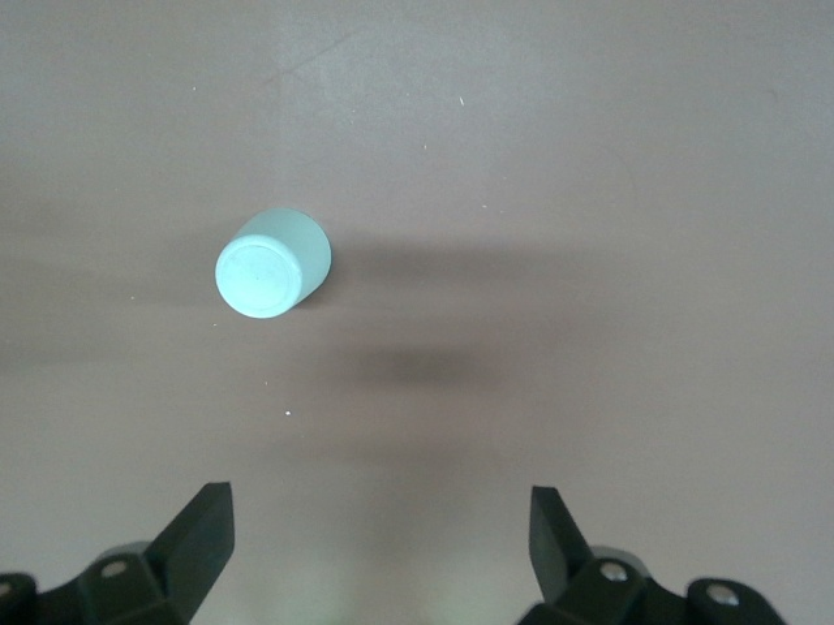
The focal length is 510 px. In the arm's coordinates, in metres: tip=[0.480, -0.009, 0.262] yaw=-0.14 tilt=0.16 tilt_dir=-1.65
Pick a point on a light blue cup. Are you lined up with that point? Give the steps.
Light blue cup: at (274, 263)
Where the gripper would land: (400, 298)
Offset right in the picture: about -0.079 m
Offset up in the picture: about 0.046 m
Picture right, in the arm's axes = (cos(yaw), sin(yaw)) = (cos(-0.14), sin(-0.14)) = (0.990, -0.140)
Picture up, in the arm's axes = (-sin(yaw), cos(yaw)) = (0.140, 0.990)
Move = offset right * picture right + offset up * picture up = -0.079 * (0.990, -0.140) + 0.046 * (0.140, 0.990) = (-0.072, 0.057) m
Goal = tip + move = (0.480, -0.009) + (-0.072, 0.057) = (0.408, 0.048) m
Distance to move = sqrt((-0.072)^2 + 0.057^2) = 0.092 m
Lined up (within 0.02 m)? 0.092 >= 0.02, so no
